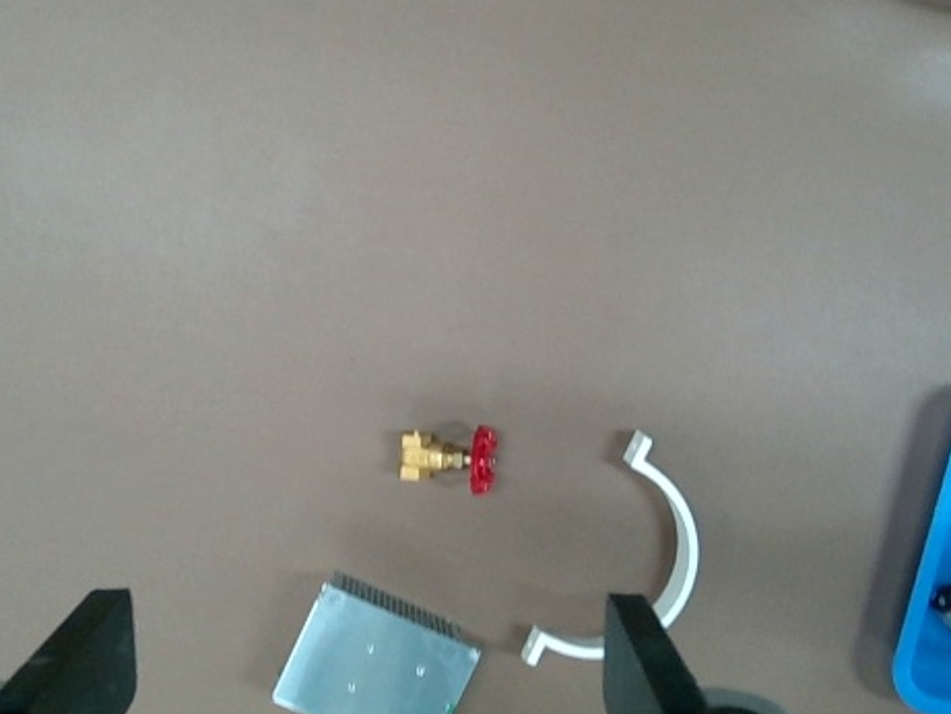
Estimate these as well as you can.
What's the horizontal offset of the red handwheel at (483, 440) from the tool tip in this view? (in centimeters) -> 6 cm right
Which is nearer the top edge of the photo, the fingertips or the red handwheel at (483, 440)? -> the red handwheel at (483, 440)
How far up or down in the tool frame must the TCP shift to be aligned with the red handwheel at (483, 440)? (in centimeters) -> 5 cm down
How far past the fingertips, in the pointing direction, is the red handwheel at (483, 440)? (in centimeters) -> around 43 cm
